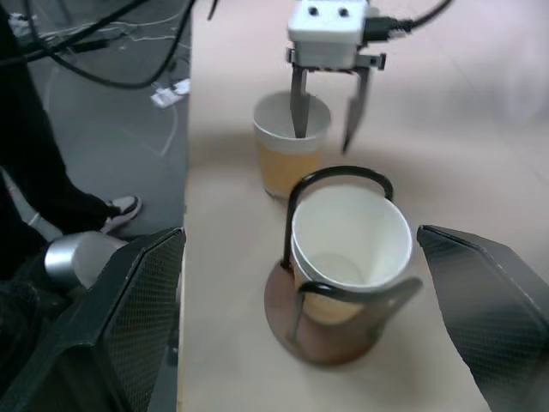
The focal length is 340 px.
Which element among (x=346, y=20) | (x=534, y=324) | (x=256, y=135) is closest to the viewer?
(x=534, y=324)

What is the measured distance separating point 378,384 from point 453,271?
0.197 metres

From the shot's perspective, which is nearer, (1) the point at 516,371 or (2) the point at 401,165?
(1) the point at 516,371

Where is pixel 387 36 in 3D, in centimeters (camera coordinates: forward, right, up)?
(21.6, 7.5, 10.9)

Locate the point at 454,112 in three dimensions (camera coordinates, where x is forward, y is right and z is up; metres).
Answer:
(0.421, 0.231, 0.117)

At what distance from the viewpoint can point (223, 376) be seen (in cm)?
24.8

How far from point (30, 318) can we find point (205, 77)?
34.8cm

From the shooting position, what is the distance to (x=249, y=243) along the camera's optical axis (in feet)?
1.020

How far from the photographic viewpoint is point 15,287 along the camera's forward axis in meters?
0.311

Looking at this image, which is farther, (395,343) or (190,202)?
(190,202)

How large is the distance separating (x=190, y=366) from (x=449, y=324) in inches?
8.62

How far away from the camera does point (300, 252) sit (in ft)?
0.657

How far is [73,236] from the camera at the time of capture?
0.353 m

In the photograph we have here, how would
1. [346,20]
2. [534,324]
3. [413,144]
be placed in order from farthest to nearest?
[413,144] > [346,20] > [534,324]

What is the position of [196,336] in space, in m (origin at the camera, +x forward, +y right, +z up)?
(0.266, -0.058, -0.103)

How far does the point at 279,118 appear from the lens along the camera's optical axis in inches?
11.64

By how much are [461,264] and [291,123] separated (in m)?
0.237

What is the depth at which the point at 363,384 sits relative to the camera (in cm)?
24.3

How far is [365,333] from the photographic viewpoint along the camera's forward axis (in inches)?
10.29

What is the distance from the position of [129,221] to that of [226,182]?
3.001 ft

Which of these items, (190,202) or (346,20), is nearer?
(346,20)

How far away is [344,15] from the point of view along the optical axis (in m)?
0.205

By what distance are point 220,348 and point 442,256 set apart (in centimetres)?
21.2
